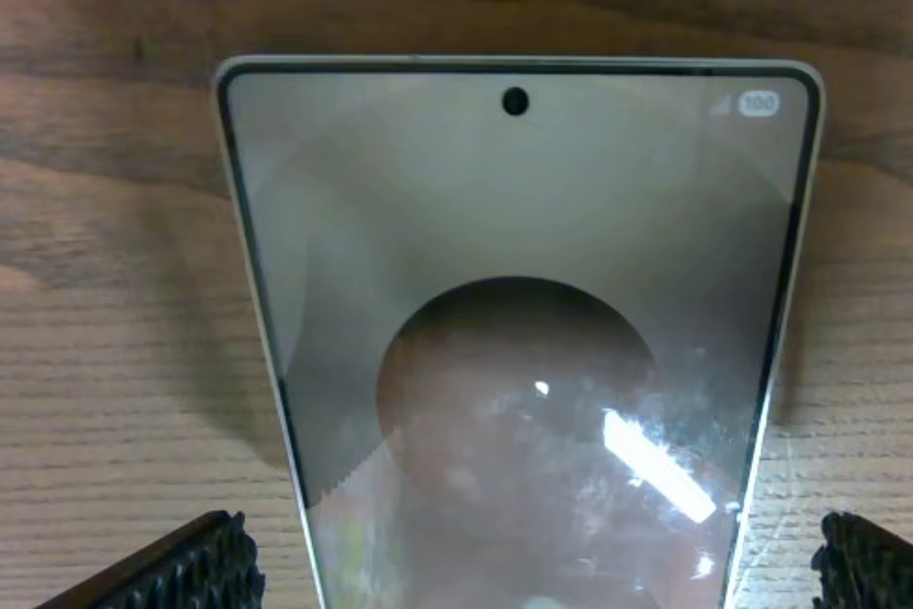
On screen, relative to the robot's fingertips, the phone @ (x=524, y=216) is higher.
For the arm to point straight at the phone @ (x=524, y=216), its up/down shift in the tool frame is 5 cm up.
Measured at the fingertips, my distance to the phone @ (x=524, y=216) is 5 cm.
